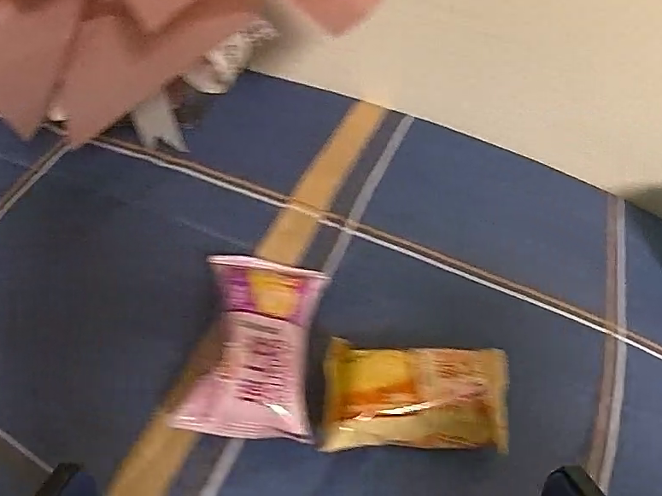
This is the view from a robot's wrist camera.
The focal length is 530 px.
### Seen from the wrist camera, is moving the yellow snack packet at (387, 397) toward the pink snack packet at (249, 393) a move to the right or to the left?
left

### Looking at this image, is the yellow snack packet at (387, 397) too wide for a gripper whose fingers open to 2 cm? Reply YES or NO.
YES

